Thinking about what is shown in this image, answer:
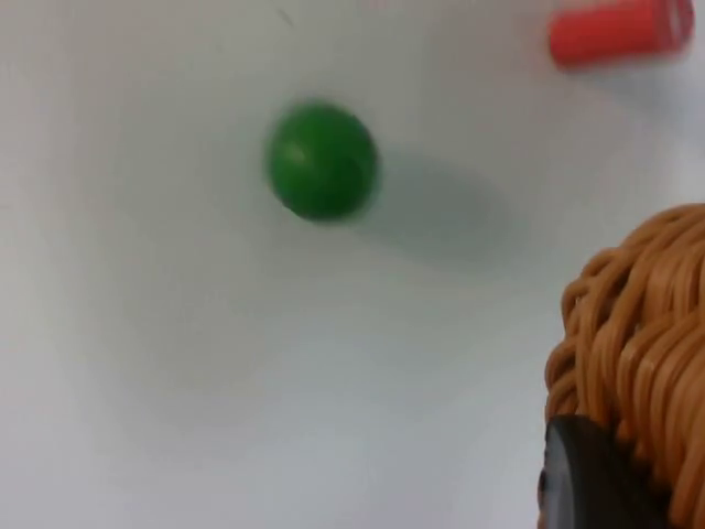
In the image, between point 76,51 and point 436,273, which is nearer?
point 76,51

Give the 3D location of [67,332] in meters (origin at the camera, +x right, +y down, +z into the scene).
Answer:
(-0.105, 0.020, 0.247)

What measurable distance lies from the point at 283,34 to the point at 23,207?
0.12 m

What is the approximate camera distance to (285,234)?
0.28 metres

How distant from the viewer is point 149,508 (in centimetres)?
27.3

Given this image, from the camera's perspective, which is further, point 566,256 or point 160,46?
point 566,256

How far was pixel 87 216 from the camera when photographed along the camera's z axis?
0.802ft

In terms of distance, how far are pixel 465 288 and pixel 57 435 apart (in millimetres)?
194

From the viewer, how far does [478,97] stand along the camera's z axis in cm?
32.5

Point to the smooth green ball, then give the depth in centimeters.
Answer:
[323, 161], 25.1 centimeters

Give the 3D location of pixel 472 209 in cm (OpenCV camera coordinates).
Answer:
(5.7, -3.3, 33.3)

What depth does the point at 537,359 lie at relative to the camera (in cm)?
37.1

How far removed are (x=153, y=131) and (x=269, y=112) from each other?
47 mm

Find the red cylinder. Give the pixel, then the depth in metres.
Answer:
(617, 31), 0.311 metres

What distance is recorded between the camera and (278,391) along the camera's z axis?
11.59 inches

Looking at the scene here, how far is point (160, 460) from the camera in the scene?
0.27 m

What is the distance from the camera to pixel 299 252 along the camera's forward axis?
0.29 meters
